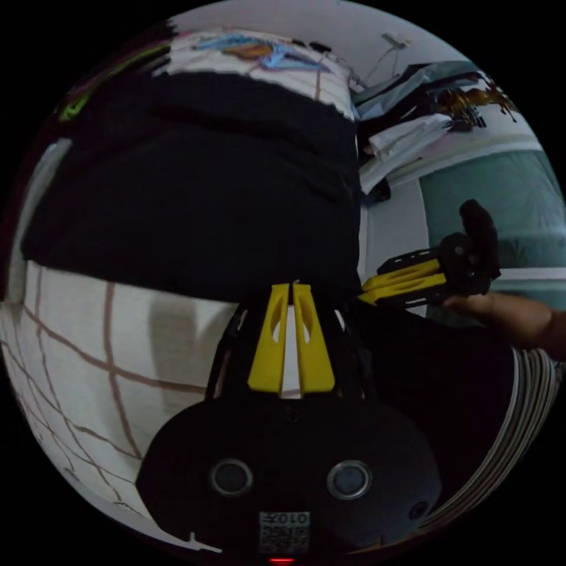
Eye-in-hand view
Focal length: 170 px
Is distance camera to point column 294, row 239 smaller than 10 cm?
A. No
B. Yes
A
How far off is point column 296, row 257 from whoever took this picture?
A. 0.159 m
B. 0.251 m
B
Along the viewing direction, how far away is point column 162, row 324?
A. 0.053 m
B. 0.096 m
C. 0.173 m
C
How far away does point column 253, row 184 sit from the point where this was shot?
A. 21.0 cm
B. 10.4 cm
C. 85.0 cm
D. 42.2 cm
A
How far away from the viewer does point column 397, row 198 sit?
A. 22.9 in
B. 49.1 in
B
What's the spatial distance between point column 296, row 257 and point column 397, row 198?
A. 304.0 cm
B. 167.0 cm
B
